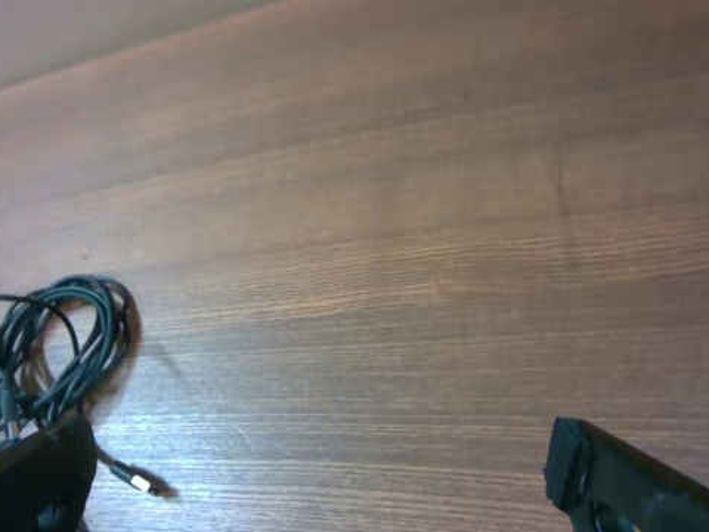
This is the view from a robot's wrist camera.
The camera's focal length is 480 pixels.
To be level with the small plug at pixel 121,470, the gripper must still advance 12.5 cm.
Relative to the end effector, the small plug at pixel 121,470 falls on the left.
